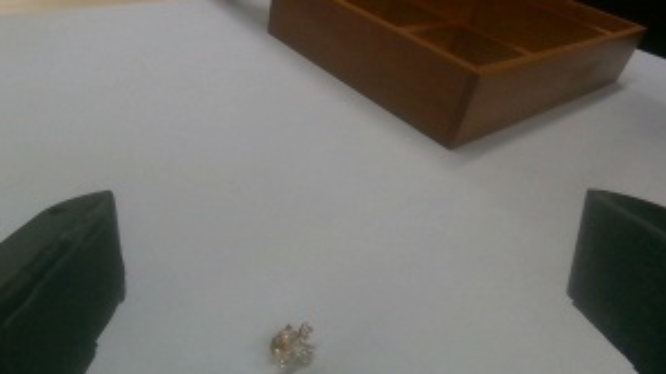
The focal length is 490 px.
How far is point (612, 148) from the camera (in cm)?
33.5
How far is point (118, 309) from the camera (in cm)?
17.0
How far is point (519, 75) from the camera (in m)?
0.300
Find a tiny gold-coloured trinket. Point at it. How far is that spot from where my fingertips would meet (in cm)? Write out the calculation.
Where the fingertips would meet: at (341, 207), depth ~ 11.2 cm
Tiny gold-coloured trinket: at (293, 345), depth ~ 17.0 cm
Forward = object depth - fingertip depth = 17.0 - 11.2 = 5.8 cm
Right of the fingertips ~ -1.1 cm
Down from the fingertips ~ 5.1 cm
Distance = sqrt(forward**2 + right**2 + down**2) = sqrt(5.8**2 + (-1.1)**2 + 5.1**2) = 7.8 cm
